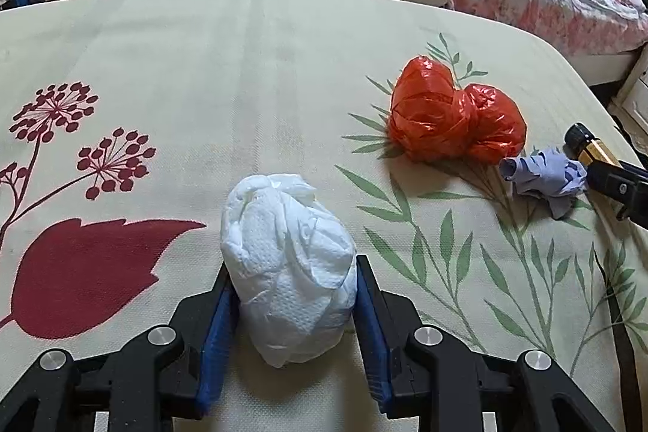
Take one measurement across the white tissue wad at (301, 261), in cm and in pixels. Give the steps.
Actual span ≈ 3.3 cm
Opposite edges: (232, 282), (355, 246)
Apparent span = √((355 − 232)² + (282 − 246)²) = 128 px
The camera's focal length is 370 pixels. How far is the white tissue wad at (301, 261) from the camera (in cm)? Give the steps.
Depth = focal length × actual span ÷ apparent span = 370 × 3.3 ÷ 128 = 9.5 cm
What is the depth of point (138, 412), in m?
0.051
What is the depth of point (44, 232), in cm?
12.9
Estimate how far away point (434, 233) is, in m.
0.150
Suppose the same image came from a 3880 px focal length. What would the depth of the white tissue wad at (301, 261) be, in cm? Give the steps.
Depth = focal length × actual span ÷ apparent span = 3880 × 3.3 ÷ 128 = 100.0 cm
